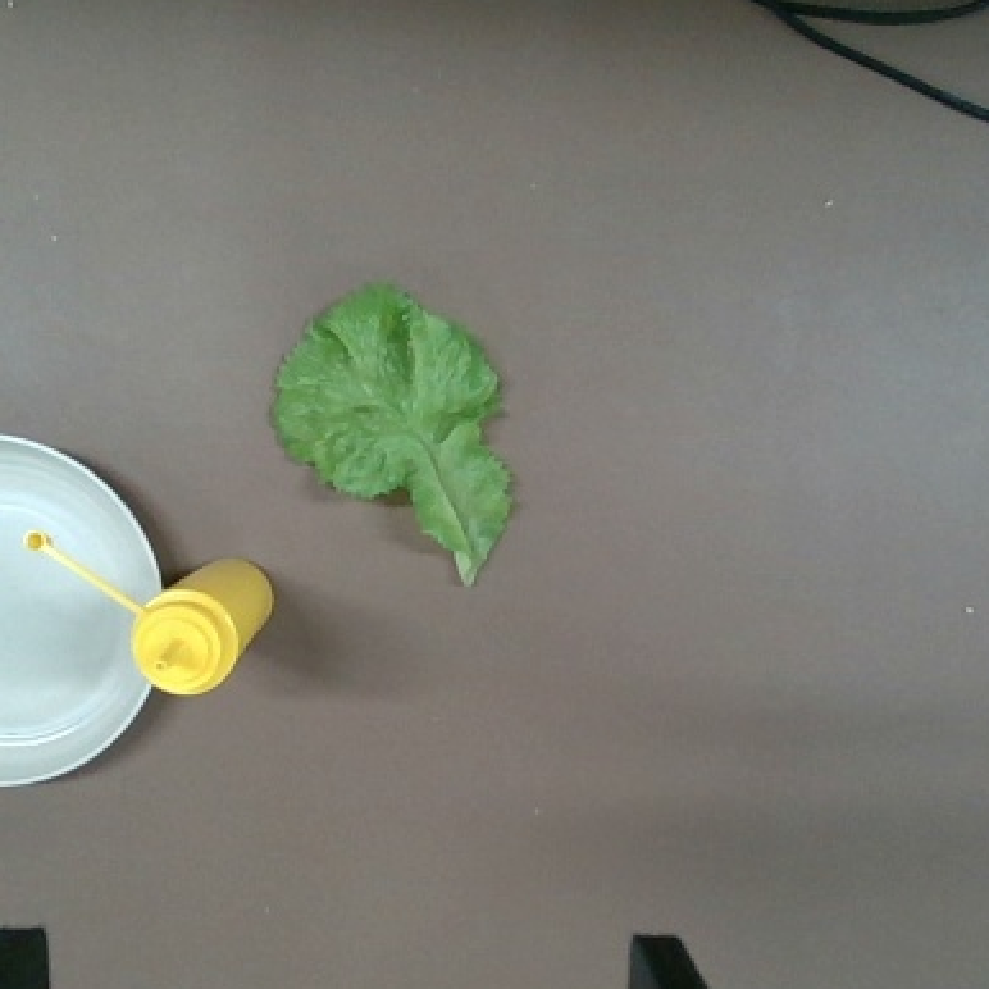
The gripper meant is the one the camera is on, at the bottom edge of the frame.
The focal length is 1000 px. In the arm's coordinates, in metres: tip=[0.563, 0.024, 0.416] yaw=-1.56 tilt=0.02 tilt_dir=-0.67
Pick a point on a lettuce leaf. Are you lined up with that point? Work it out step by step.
Lettuce leaf: at (395, 421)
Going straight down, the gripper lands at: (380, 625)
Gap right in the picture: about 0.011 m
Gap up in the picture: about 0.116 m
Picture right, in the arm's axes = (cos(yaw), sin(yaw)) = (cos(-1.56), sin(-1.56)) = (0.011, -1.000)
Picture up, in the arm's axes = (-sin(yaw), cos(yaw)) = (1.000, 0.011)
Move = gap right * picture right + gap up * picture up = 0.011 * (0.011, -1.000) + 0.116 * (1.000, 0.011) = (0.116, -0.010) m
Goal = tip + move = (0.563, 0.024) + (0.116, -0.010) = (0.679, 0.014) m
Distance to move = sqrt(0.116^2 + (-0.010)^2) = 0.116 m
Lined up (within 0.02 m)? 0.116 >= 0.02, so no
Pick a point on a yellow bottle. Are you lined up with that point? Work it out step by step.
Yellow bottle: at (206, 621)
Going straight down, the gripper lands at: (380, 625)
Gap right in the picture: about -0.072 m
Gap up in the picture: about 0.024 m
Picture right, in the arm's axes = (cos(yaw), sin(yaw)) = (cos(-1.56), sin(-1.56)) = (0.011, -1.000)
Picture up, in the arm's axes = (-sin(yaw), cos(yaw)) = (1.000, 0.011)
Move = gap right * picture right + gap up * picture up = -0.072 * (0.011, -1.000) + 0.024 * (1.000, 0.011) = (0.023, 0.072) m
Goal = tip + move = (0.563, 0.024) + (0.023, 0.072) = (0.586, 0.096) m
Distance to move = sqrt(0.023^2 + 0.072^2) = 0.076 m
Lined up (within 0.02 m)? 0.076 >= 0.02, so no
